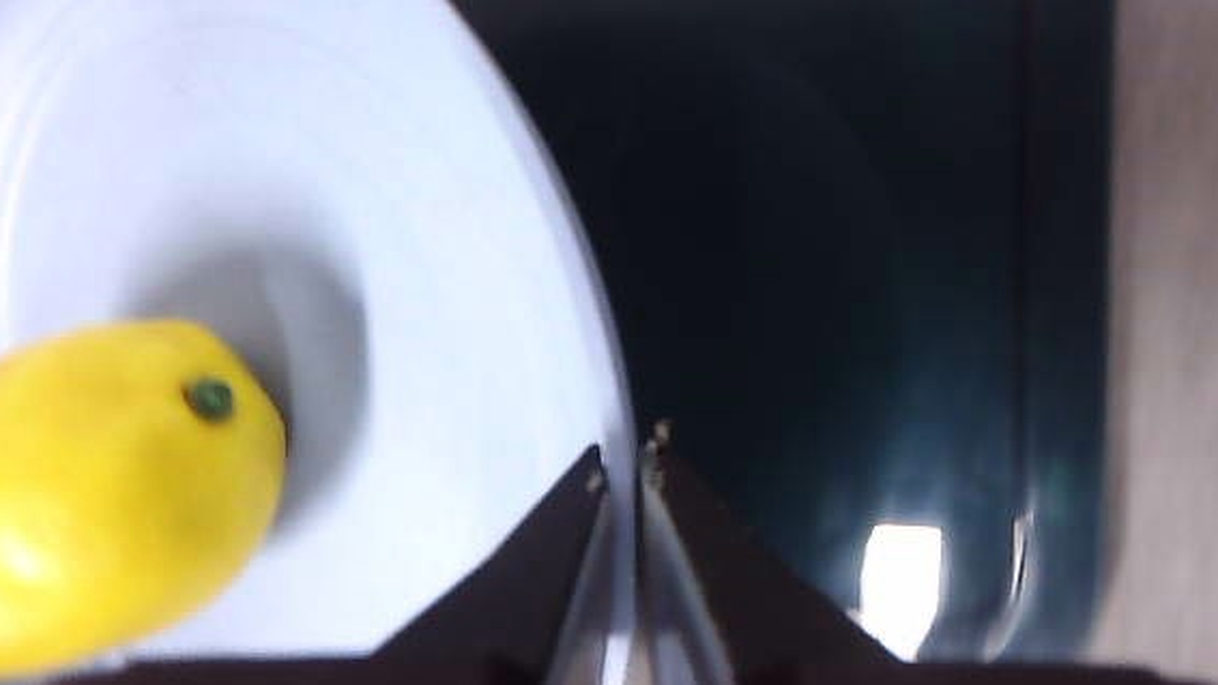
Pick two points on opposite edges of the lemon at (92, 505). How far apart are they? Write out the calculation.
True size ≈ 5.2 cm
Opposite edges: (36, 347), (138, 634)
Size in pixels = √((138 − 36)² + (634 − 347)²) = 305 px
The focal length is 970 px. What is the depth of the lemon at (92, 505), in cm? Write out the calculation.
Depth = focal length × true size ÷ size in pixels = 970 × 5.2 ÷ 305 = 16.5 cm
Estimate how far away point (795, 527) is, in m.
0.184
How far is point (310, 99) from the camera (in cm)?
16.3
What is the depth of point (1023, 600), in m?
0.166
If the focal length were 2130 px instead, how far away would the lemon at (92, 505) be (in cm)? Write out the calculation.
Depth = focal length × true size ÷ size in pixels = 2130 × 5.2 ÷ 305 = 36.3 cm
